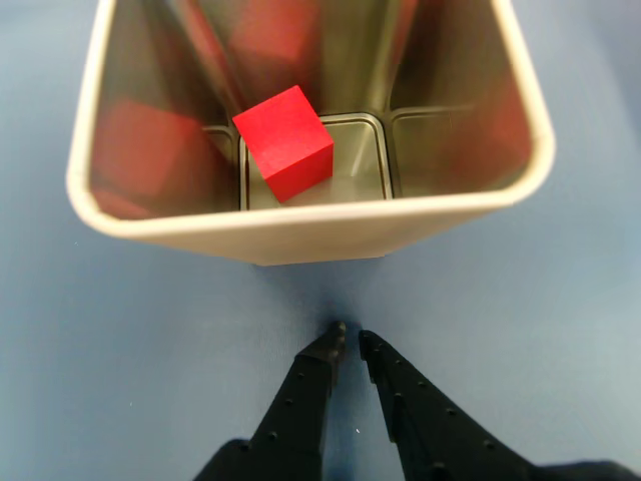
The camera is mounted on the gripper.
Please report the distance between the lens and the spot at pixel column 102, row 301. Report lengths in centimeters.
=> approximately 13.9cm
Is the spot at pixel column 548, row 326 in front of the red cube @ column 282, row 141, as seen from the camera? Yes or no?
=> no
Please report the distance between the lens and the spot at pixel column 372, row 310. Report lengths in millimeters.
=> approximately 136mm
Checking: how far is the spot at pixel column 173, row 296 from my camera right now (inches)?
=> approximately 5.5in
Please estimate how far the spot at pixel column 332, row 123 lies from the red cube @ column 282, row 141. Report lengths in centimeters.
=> approximately 4.9cm
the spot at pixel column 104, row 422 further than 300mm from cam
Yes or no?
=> no
